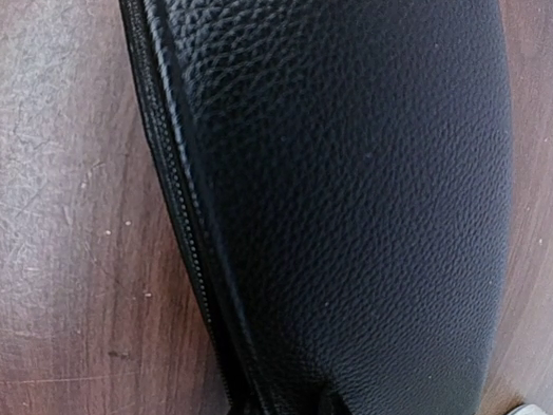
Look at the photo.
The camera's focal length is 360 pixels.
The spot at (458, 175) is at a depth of 3.4 inches.
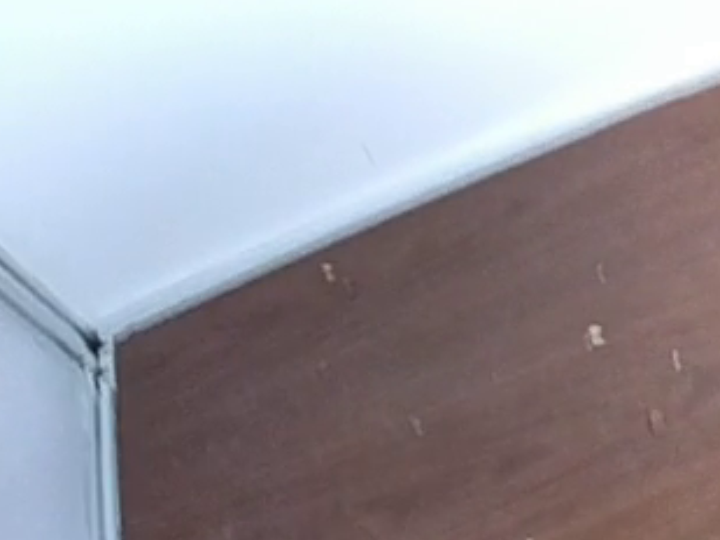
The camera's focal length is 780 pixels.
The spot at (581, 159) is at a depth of 22.5 inches.
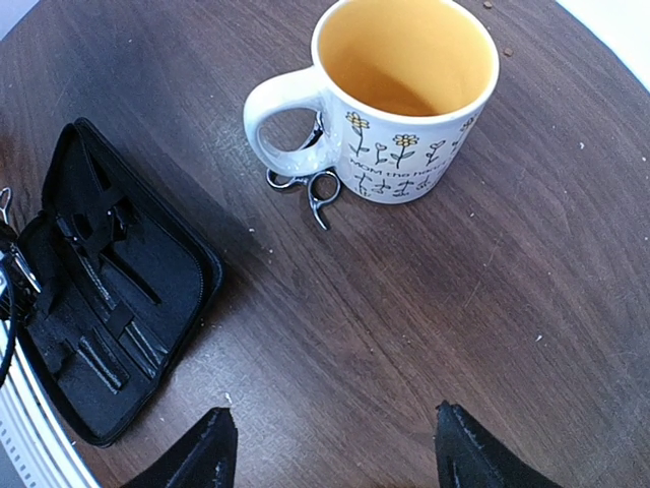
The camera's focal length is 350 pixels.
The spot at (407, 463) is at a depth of 8.2 inches.
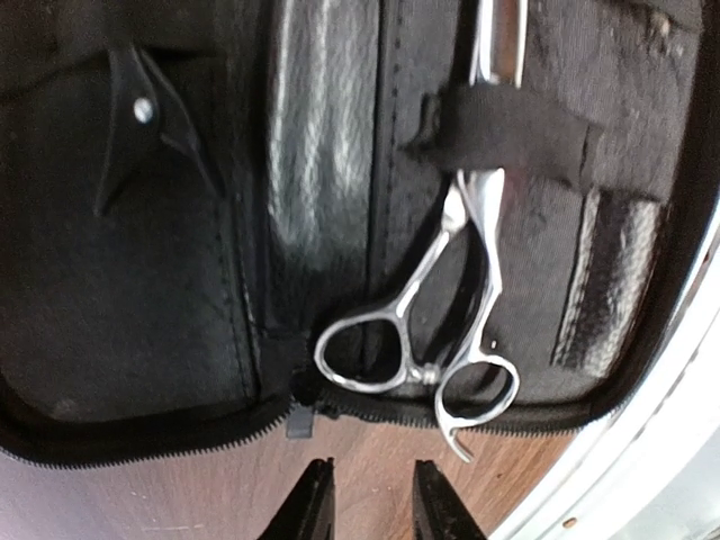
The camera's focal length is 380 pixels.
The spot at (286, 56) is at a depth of 2.5 inches.
